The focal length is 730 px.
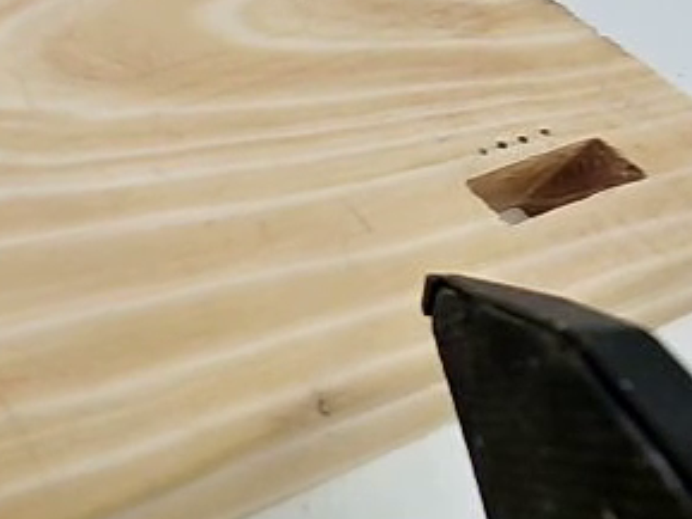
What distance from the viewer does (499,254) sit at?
5.73 inches

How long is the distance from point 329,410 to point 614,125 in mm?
102

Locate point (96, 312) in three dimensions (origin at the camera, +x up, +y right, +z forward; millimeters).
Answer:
(-9, -41, 116)

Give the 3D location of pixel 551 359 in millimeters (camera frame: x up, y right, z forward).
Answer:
(-10, 19, 78)

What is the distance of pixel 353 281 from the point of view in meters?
0.13

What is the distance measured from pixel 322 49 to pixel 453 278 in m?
0.09

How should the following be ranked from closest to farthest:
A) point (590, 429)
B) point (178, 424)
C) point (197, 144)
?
point (590, 429) < point (178, 424) < point (197, 144)

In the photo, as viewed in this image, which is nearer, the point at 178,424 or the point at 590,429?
the point at 590,429

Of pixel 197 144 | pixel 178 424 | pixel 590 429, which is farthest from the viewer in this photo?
pixel 197 144

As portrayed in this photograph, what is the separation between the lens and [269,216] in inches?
5.45

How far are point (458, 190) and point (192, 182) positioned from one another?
5.4cm

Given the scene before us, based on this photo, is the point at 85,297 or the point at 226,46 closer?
the point at 85,297

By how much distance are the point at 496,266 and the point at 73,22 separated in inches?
4.28

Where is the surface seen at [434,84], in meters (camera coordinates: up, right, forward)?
(0.041, 0.020, 0.176)

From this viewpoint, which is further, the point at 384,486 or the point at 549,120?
the point at 549,120

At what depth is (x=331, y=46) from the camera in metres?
0.18

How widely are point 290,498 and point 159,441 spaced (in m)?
0.03

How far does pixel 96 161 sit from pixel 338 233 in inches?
1.94

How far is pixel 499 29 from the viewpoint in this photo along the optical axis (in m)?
0.20

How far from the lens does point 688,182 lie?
0.565 feet

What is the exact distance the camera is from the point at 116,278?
0.12 m

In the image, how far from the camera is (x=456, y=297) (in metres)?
0.10

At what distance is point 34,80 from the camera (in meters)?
0.14
